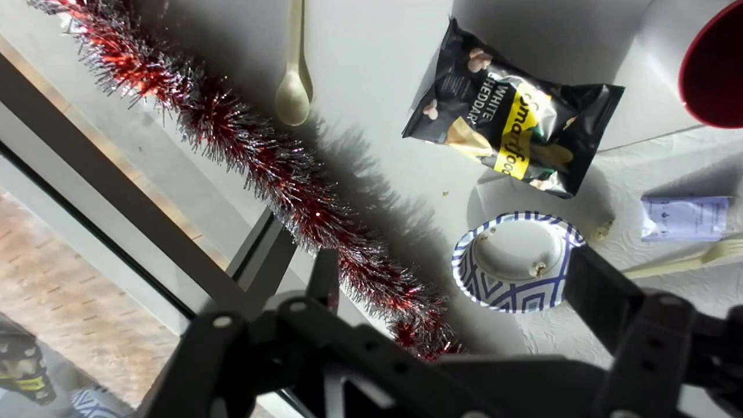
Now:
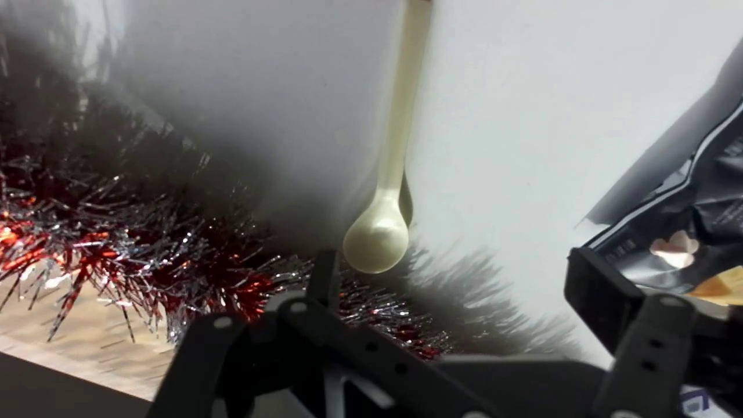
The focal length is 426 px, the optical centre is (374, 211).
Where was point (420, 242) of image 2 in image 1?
[319, 113]
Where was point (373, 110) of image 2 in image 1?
[285, 20]
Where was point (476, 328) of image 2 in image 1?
[367, 200]
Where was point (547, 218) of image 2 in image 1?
[388, 105]
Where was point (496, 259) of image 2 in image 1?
[366, 135]
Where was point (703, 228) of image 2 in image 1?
[438, 92]
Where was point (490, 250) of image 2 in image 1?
[361, 126]
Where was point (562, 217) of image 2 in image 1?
[397, 106]
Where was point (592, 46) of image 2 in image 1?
out of view
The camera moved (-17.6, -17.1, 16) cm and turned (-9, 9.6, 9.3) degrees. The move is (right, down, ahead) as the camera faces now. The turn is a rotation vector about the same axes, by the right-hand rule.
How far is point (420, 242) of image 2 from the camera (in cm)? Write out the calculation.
Match in image 1: (319, 113)
Lens distortion: small
Without the rotation = (319, 113) rotated by (9, -9.6, -9.3) degrees = (217, 51)
Disparity in x = 217 - 420 = -203 px
Pixels from centre = 217 - 374 = -157 px
Depth = (focal length × move right - pixels from centre × move ahead) / disparity = (426 × (-17.6) - (-157) × 16) / (-203) = (-7497.6 - (-2512)) / (-203) = -4985.6 / (-203) = 24.6 cm
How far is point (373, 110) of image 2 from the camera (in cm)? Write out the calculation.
Match in image 1: (285, 20)
Lens distortion: small
Without the rotation = (285, 20) rotated by (9, -9.6, -9.3) degrees = (154, -56)
Disparity in x = 154 - 373 = -219 px
Pixels from centre = 154 - 374 = -220 px
Depth = (focal length × move right - pixels from centre × move ahead) / disparity = (426 × (-17.6) - (-220) × 16) / (-219) = (-7497.6 - (-3520)) / (-219) = -3977.6 / (-219) = 18.2 cm
